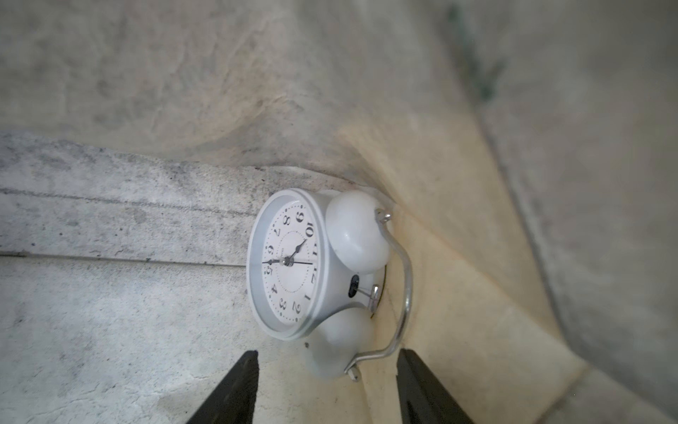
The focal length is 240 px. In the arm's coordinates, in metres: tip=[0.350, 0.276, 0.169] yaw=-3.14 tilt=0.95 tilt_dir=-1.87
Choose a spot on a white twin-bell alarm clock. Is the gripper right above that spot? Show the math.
White twin-bell alarm clock: at (321, 239)
Spot straight below the gripper: (270, 347)
Offset right in the picture ≈ 0.004 m
Offset up in the picture ≈ 0.056 m
Picture right, in the arm's axes = (cos(yaw), sin(yaw)) = (cos(-3.14), sin(-3.14)) = (-1.000, -0.002)
Picture up, in the arm's axes = (-sin(yaw), cos(yaw)) = (0.002, -1.000)
Move = offset right × picture right + offset up × picture up = 0.004 × (-1.000, -0.002) + 0.056 × (0.002, -1.000) = (-0.004, -0.056) m
New position = tip + move = (0.350, 0.276) + (-0.004, -0.056) = (0.346, 0.220) m
Length of the move = √((-0.004)² + (-0.056)²) = 0.056 m
Lined up (within 0.02 m)? 0.056 ≥ 0.02, so no
